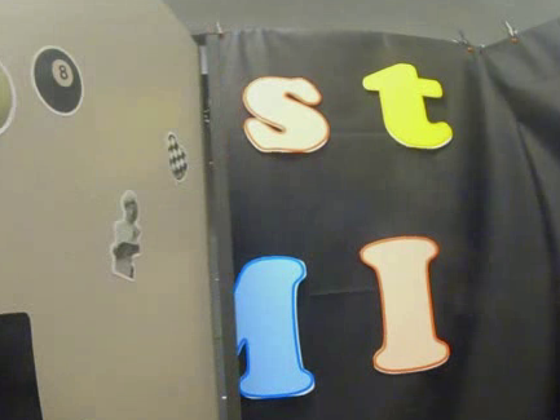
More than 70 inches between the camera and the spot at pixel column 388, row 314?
Nope.
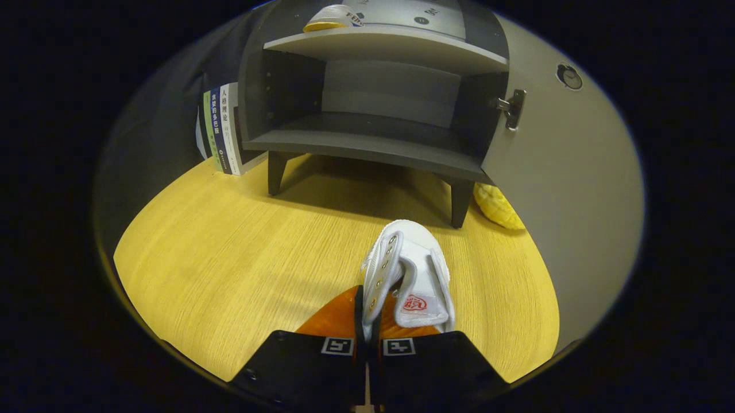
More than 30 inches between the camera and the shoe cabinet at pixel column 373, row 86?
Nope.
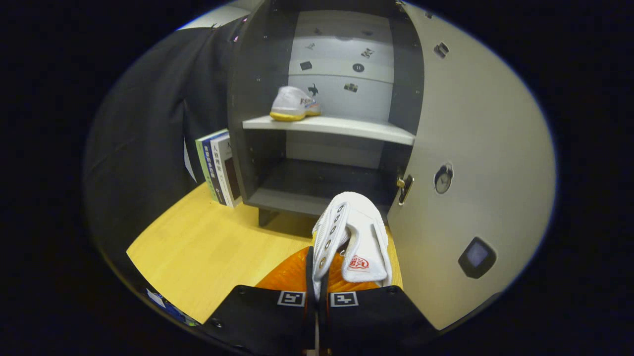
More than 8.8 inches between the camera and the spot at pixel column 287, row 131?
Yep.
